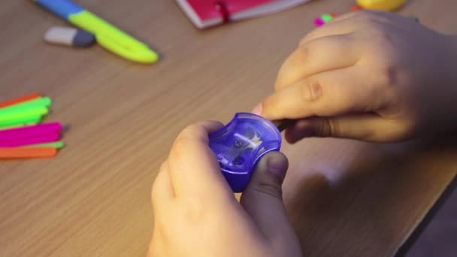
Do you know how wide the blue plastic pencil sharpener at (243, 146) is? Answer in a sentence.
The breadth of the blue plastic pencil sharpener at (243, 146) is about 4.0 cm.
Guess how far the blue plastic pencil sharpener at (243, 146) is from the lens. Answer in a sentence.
The estimated depth of the blue plastic pencil sharpener at (243, 146) from the camera is 39.7 cm.
